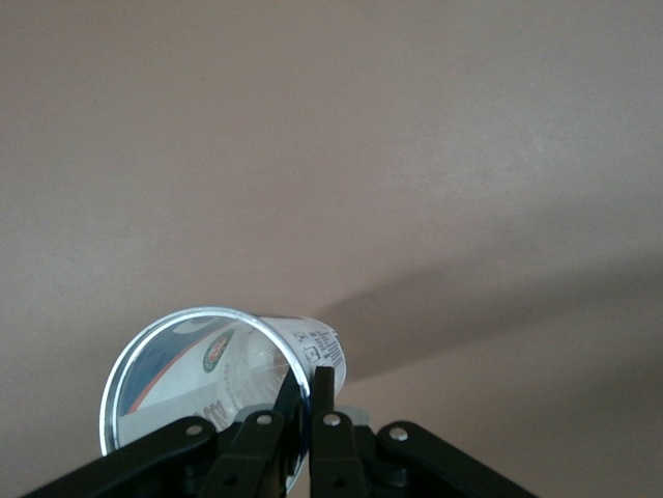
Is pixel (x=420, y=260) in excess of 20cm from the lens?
yes
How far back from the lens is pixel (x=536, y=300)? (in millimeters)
378
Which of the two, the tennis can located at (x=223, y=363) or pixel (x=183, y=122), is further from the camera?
pixel (x=183, y=122)
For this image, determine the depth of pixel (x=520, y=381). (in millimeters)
380
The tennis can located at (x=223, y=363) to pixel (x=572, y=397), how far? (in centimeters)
34.5
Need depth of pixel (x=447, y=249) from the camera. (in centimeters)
37.6
